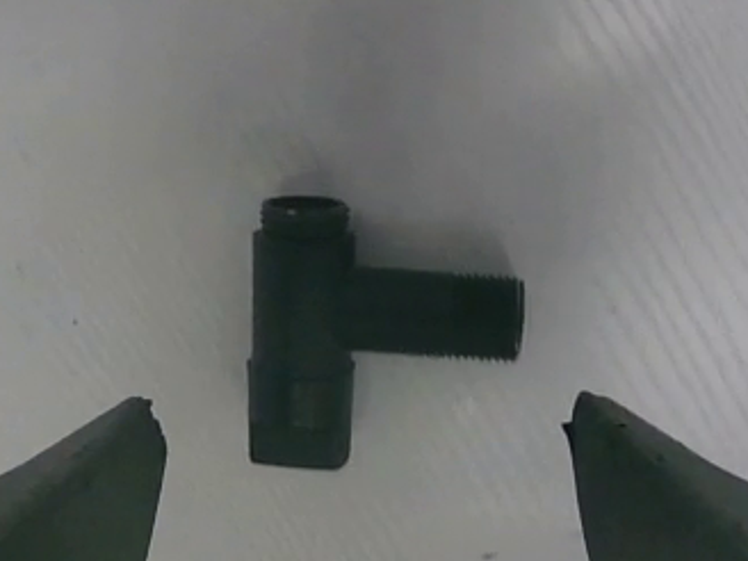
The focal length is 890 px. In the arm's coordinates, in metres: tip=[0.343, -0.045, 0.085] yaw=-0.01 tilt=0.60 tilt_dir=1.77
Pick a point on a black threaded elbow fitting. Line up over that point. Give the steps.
Black threaded elbow fitting: at (322, 306)
Going straight down, the gripper lands at: (404, 312)
Gap right in the picture ≈ -0.018 m
Gap up in the picture ≈ 0.002 m
Picture right, in the arm's axes = (cos(yaw), sin(yaw)) = (cos(-0.01), sin(-0.01)) = (1.000, -0.010)
Picture up, in the arm's axes = (-sin(yaw), cos(yaw)) = (0.010, 1.000)
Move = gap right × picture right + gap up × picture up = -0.018 × (1.000, -0.010) + 0.002 × (0.010, 1.000) = (-0.018, 0.002) m
Target = tip + move = (0.343, -0.045) + (-0.018, 0.002) = (0.325, -0.043) m
Distance to move = √((-0.018)² + 0.002²) = 0.018 m
Lined up to begin with (within 0.02 m)? 0.018 < 0.02, so yes
